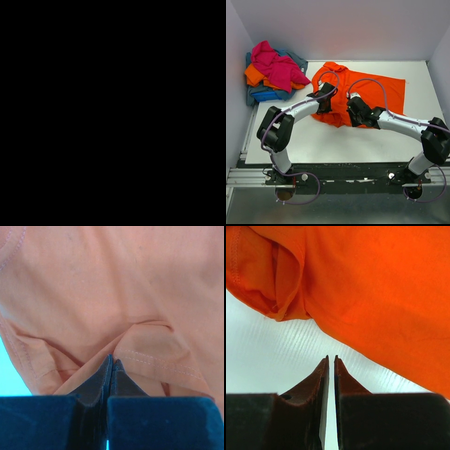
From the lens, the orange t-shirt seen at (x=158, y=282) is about 6 inches away.
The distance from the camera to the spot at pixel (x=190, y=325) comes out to 7 inches.
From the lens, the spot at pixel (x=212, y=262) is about 6 inches away.
